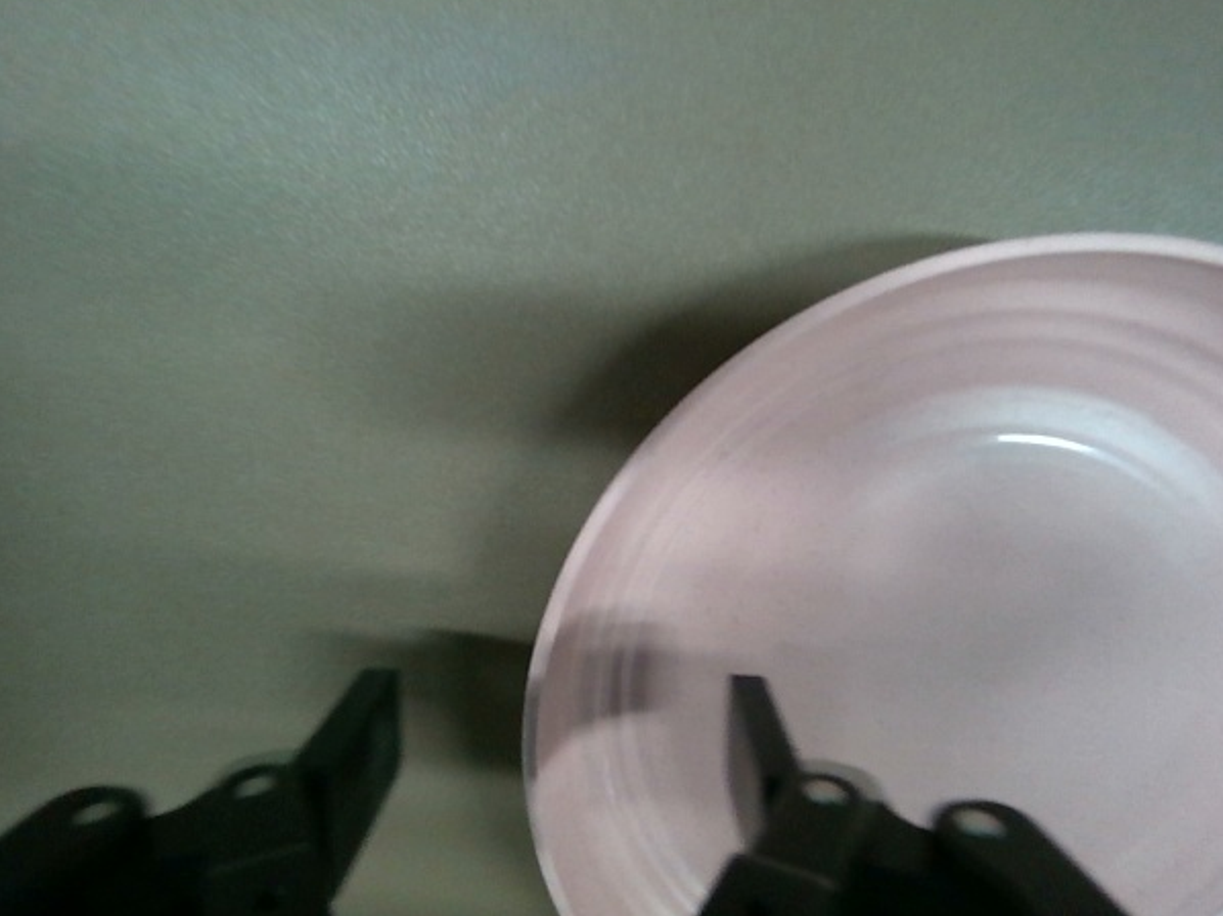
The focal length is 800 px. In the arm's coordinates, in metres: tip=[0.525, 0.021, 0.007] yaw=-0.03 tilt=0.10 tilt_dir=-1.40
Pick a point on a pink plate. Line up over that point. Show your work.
Pink plate: at (958, 510)
Where the gripper would land: (562, 729)
Error right in the image ~ 0.086 m
Error up in the image ~ 0.044 m
Image right, in the arm's axes = (cos(yaw), sin(yaw)) = (cos(-0.03), sin(-0.03)) = (1.000, -0.030)
Image up, in the arm's axes = (-sin(yaw), cos(yaw)) = (0.030, 1.000)
Move = error right * image right + error up * image up = 0.086 * (1.000, -0.030) + 0.044 * (0.030, 1.000) = (0.087, 0.041) m
Target = tip + move = (0.525, 0.021) + (0.087, 0.041) = (0.612, 0.062) m
Distance to move = sqrt(0.087**2 + 0.041**2) = 0.096 m
Lined up to begin with (within 0.02 m)? 0.096 >= 0.02, so no
